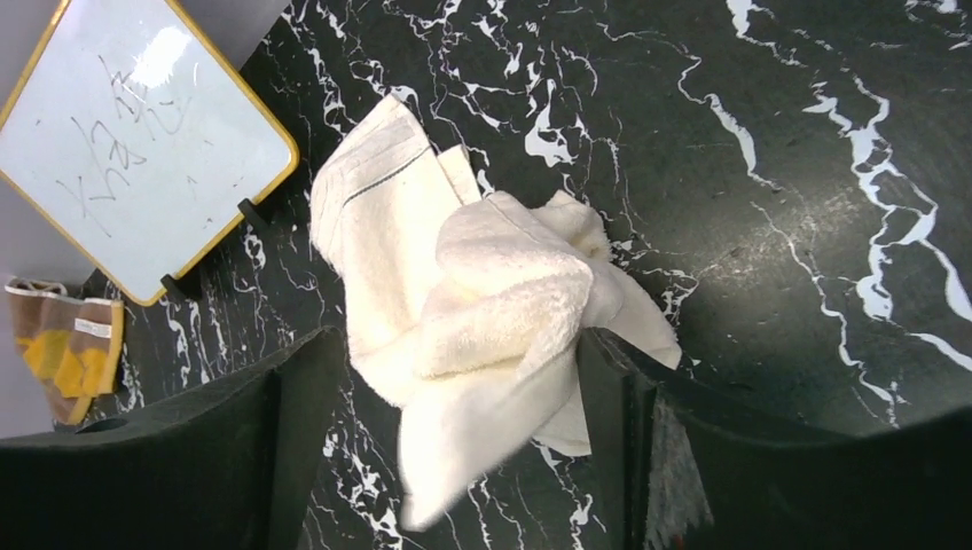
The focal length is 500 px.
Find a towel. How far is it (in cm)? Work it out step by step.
Location: (65, 327)
Edge pixels: (54, 417), (65, 289)
Size in the image = √((65 - 54)² + (417 - 289)²) = 128 px
True size ≈ 18.0 cm
Distance = focal length · true size / size in the image = 500 · 18.0 / 128 = 70.3 cm
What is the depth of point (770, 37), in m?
0.251
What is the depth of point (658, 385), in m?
0.094
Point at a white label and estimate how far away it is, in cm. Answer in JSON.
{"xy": [95, 329], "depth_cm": 63.2}
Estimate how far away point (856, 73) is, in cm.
23.2
